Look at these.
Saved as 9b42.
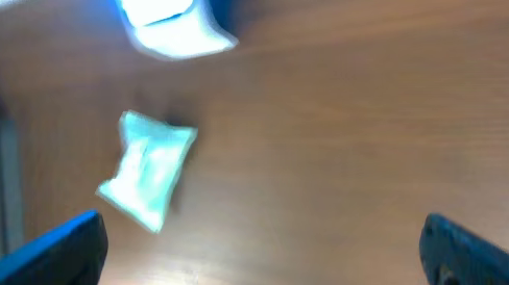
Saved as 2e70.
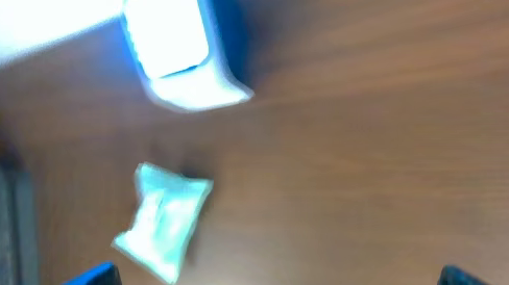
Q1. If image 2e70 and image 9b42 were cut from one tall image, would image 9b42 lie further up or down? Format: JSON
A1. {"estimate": "down"}

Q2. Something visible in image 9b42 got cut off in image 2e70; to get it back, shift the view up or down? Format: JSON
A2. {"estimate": "down"}

